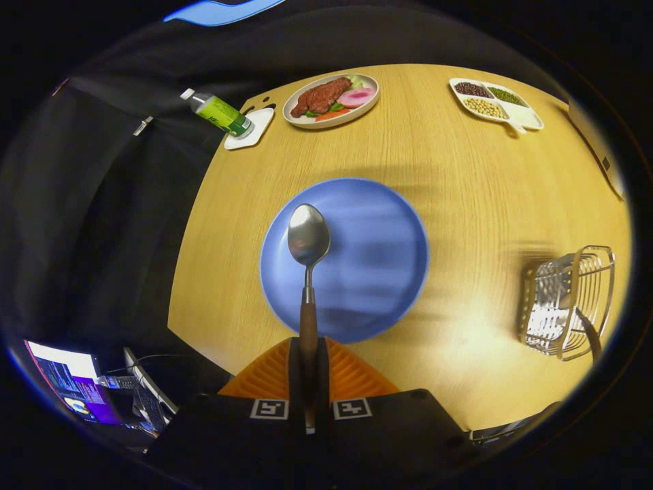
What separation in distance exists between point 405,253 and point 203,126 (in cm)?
93.5

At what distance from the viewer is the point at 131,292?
67.9 cm

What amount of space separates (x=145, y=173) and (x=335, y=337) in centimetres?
95.5

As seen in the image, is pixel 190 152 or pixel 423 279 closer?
pixel 423 279

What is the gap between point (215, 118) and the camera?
0.376 meters

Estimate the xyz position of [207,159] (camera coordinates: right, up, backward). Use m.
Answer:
(-0.524, 0.451, -0.835)

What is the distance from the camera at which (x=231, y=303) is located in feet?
1.068

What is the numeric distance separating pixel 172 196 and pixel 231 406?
3.251 feet

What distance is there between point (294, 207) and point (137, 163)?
0.824m

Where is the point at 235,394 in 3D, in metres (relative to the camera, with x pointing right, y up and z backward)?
(-0.038, -0.074, -0.069)

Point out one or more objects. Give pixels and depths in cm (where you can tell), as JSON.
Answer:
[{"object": "wood-handled steel spoon", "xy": [308, 239]}, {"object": "round blue plate", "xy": [373, 265], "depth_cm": 24.3}]

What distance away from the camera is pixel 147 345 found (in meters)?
0.725

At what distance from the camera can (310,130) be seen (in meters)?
0.371

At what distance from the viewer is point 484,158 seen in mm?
218

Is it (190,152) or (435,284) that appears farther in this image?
(190,152)

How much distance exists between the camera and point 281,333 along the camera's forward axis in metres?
0.271

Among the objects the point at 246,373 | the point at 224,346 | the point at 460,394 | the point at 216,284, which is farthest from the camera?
the point at 216,284

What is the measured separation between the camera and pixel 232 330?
0.309 m
